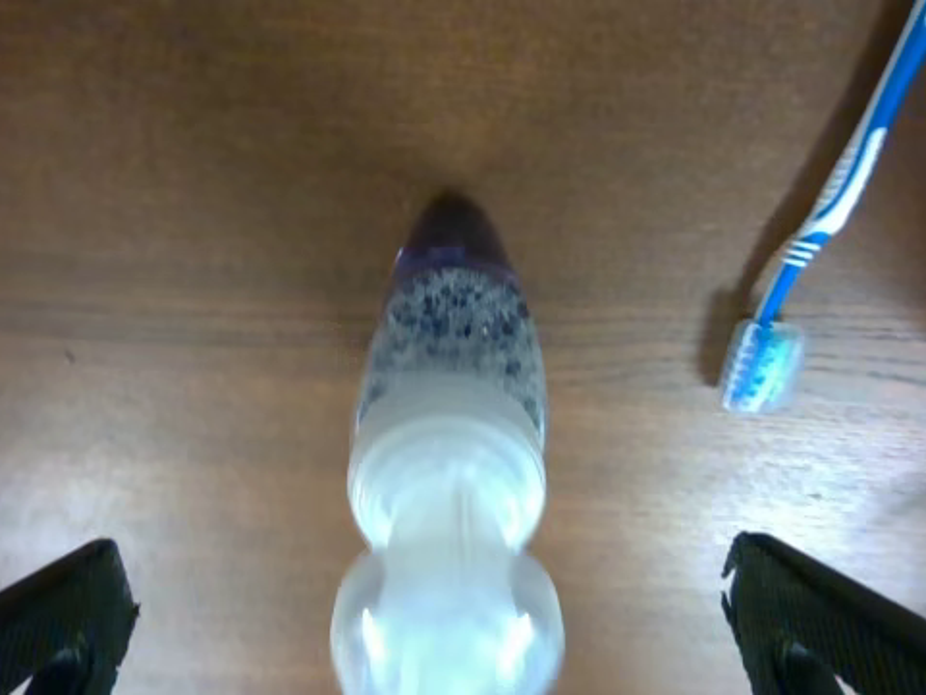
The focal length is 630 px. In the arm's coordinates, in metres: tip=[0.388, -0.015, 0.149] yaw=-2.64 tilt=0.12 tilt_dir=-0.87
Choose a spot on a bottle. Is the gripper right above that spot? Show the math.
Bottle: pixel (444, 616)
Where the gripper would land: (431, 571)
Offset right in the image: about 0.002 m
Offset up in the image: about -0.003 m
Image right, in the arm's axes = (cos(yaw), sin(yaw)) = (cos(-2.64), sin(-2.64)) = (-0.877, -0.481)
Image up, in the arm's axes = (-sin(yaw), cos(yaw)) = (0.481, -0.877)
Move = offset right * image right + offset up * image up = 0.002 * (-0.877, -0.481) + (-0.003) * (0.481, -0.877) = (-0.003, 0.002) m
New position = tip + move = (0.388, -0.015) + (-0.003, 0.002) = (0.385, -0.013) m
Length of the move = sqrt((-0.003)^2 + 0.002^2) = 0.004 m
Lined up (within 0.02 m)? 0.004 < 0.02, so yes
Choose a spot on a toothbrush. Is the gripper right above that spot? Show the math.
Toothbrush: pixel (766, 344)
Where the gripper would land: (431, 571)
Offset right in the image: about 0.120 m
Offset up in the image: about -0.011 m (measured in the arm's xy plane; from this camera angle, the point appears above the landing spot)
Image right, in the arm's axes = (cos(yaw), sin(yaw)) = (cos(-2.64), sin(-2.64)) = (-0.877, -0.481)
Image up, in the arm's axes = (-sin(yaw), cos(yaw)) = (0.481, -0.877)
Move = offset right * image right + offset up * image up = 0.120 * (-0.877, -0.481) + (-0.011) * (0.481, -0.877) = (-0.111, -0.048) m
New position = tip + move = (0.388, -0.015) + (-0.111, -0.048) = (0.277, -0.063) m
Length of the move = sqrt((-0.111)^2 + (-0.048)^2) = 0.121 m
Lined up (within 0.02 m)? 0.121 >= 0.02, so no
